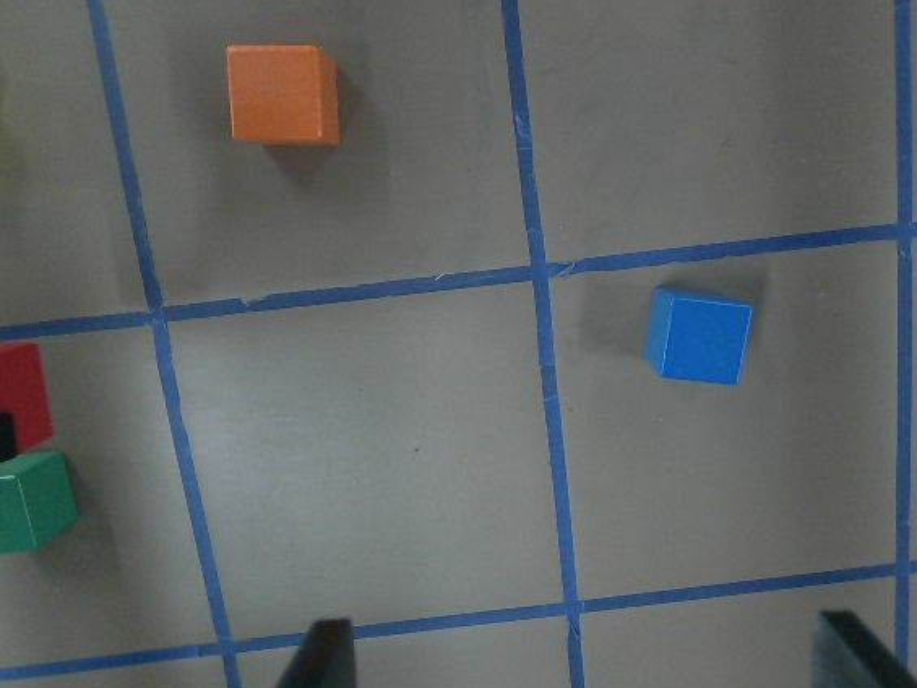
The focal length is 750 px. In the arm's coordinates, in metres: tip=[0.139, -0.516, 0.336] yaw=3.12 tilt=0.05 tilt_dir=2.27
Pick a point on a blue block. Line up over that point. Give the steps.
Blue block: at (698, 328)
Where the gripper would land: (525, 371)
Gap right in the image ≈ 0.102 m
Gap up in the image ≈ 0.031 m
Image right, in the arm's axes = (cos(yaw), sin(yaw)) = (cos(3.12), sin(3.12)) = (-1.000, 0.022)
Image up, in the arm's axes = (-sin(yaw), cos(yaw)) = (-0.022, -1.000)
Move = gap right × image right + gap up × image up = 0.102 × (-1.000, 0.022) + 0.031 × (-0.022, -1.000) = (-0.103, -0.029) m
Goal = tip + move = (0.139, -0.516) + (-0.103, -0.029) = (0.036, -0.545) m
Distance to move = √((-0.103)² + (-0.029)²) = 0.107 m
Lined up before the move (within 0.02 m)? 0.107 ≥ 0.02, so no
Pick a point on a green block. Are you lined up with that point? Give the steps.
Green block: at (38, 505)
Where the gripper would land: (525, 371)
Gap right in the image ≈ -0.309 m
Gap up in the image ≈ -0.073 m
Image right, in the arm's axes = (cos(yaw), sin(yaw)) = (cos(3.12), sin(3.12)) = (-1.000, 0.022)
Image up, in the arm's axes = (-sin(yaw), cos(yaw)) = (-0.022, -1.000)
Move = gap right × image right + gap up × image up = -0.309 × (-1.000, 0.022) + (-0.073) × (-0.022, -1.000) = (0.311, 0.066) m
Goal = tip + move = (0.139, -0.516) + (0.311, 0.066) = (0.450, -0.450) m
Distance to move = √(0.311² + 0.066²) = 0.318 m
Lined up (within 0.02 m)? 0.318 ≥ 0.02, so no
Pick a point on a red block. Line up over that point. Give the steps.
Red block: at (23, 391)
Where the gripper would land: (525, 371)
Gap right in the image ≈ -0.267 m
Gap up in the image ≈ 0.011 m, ignoring height (the point only appears below the landing spot because of the viewpoint)
Image right, in the arm's axes = (cos(yaw), sin(yaw)) = (cos(3.12), sin(3.12)) = (-1.000, 0.022)
Image up, in the arm's axes = (-sin(yaw), cos(yaw)) = (-0.022, -1.000)
Move = gap right × image right + gap up × image up = -0.267 × (-1.000, 0.022) + 0.011 × (-0.022, -1.000) = (0.267, -0.017) m
Goal = tip + move = (0.139, -0.516) + (0.267, -0.017) = (0.406, -0.533) m
Distance to move = √(0.267² + (-0.017)²) = 0.268 m
Lined up before the move (within 0.02 m)? 0.268 ≥ 0.02, so no
